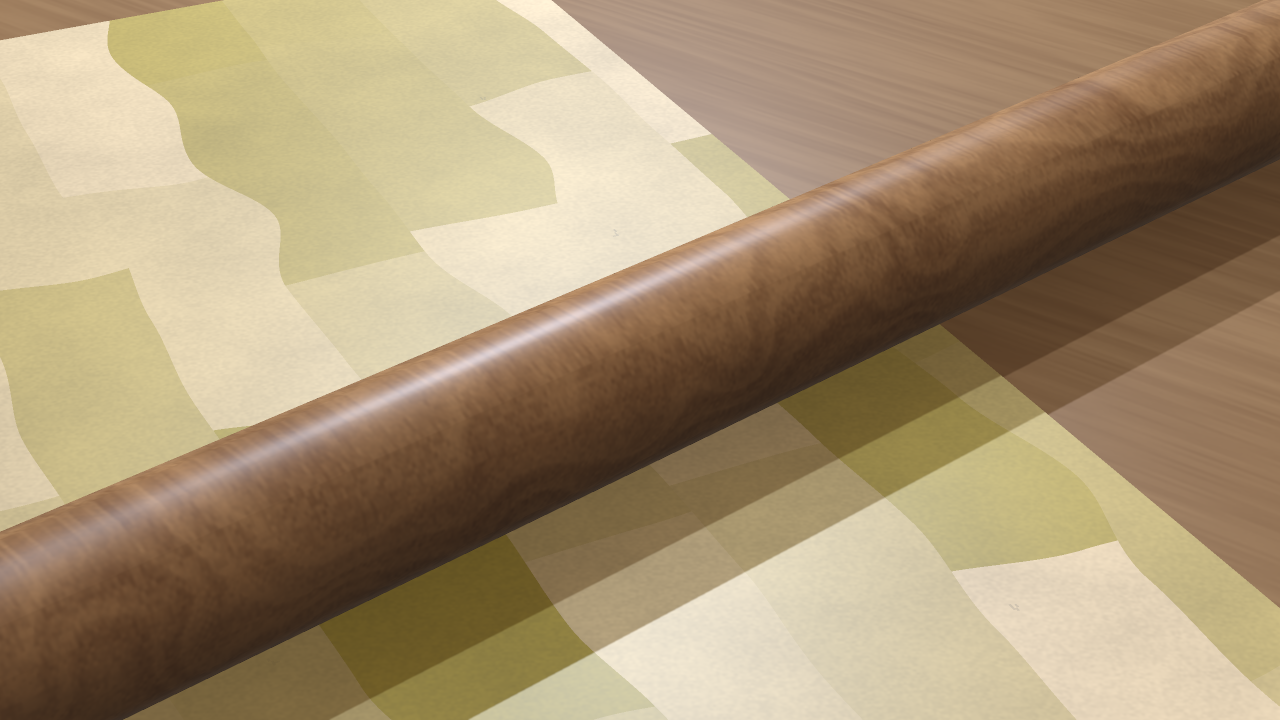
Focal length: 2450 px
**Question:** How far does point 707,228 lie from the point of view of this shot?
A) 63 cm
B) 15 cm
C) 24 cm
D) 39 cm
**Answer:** D

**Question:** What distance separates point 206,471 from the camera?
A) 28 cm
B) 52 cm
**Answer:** A

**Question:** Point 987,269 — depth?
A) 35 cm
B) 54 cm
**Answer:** A

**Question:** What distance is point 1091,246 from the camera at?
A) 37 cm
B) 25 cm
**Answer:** A

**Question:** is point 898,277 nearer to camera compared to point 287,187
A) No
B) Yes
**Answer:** B

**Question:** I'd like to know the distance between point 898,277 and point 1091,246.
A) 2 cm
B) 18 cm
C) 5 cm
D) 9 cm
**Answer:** C

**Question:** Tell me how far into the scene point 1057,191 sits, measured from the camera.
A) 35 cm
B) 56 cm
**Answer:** A

